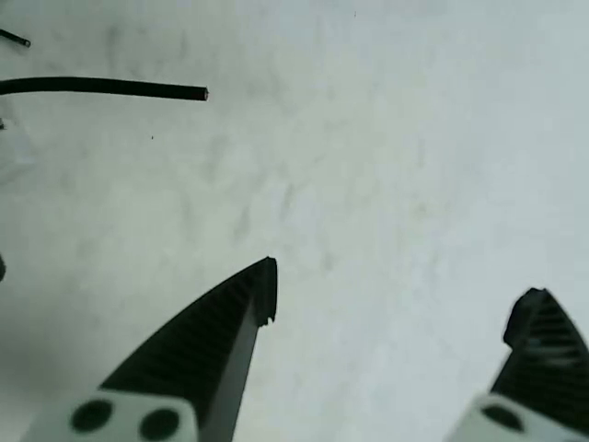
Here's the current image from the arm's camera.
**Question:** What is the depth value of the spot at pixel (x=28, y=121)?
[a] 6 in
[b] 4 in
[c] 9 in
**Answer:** [c] 9 in

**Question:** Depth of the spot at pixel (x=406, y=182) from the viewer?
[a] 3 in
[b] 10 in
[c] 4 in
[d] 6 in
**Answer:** [b] 10 in

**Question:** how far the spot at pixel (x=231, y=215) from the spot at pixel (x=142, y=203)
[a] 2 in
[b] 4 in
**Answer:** [a] 2 in

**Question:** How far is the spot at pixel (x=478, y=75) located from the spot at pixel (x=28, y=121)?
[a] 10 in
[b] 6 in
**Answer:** [a] 10 in

